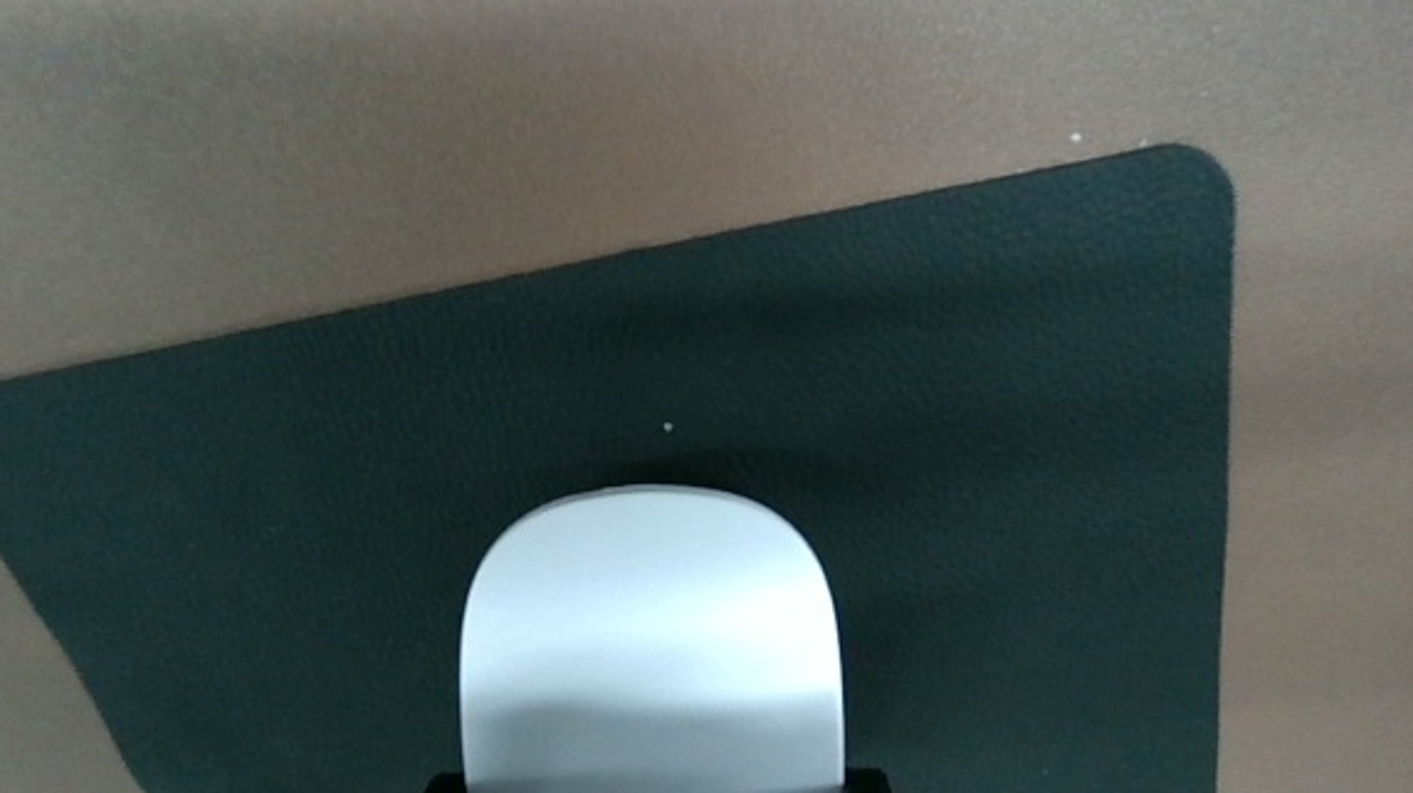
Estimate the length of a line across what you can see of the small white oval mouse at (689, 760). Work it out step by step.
True size ≈ 5.9 cm
Edges: (465, 760), (841, 760)
Size in the image = 841 - 465 = 376 px
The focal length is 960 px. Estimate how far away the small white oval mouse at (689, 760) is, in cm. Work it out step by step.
Depth = focal length * true size / size in the image = 960 * 5.9 / 376 = 15.1 cm
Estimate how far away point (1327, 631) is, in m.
0.178
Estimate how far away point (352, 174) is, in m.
0.140
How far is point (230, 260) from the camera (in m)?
0.145
